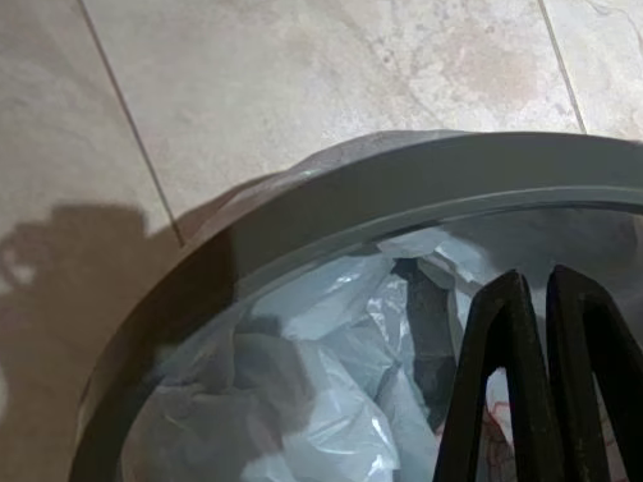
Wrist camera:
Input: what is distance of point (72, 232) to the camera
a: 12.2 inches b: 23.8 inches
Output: b
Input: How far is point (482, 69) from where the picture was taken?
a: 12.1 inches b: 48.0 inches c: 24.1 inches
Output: c
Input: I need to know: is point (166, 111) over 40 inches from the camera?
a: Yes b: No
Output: b
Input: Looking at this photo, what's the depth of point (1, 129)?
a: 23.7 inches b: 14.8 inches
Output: a
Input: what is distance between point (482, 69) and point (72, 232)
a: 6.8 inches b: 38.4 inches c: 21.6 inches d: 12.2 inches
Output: d
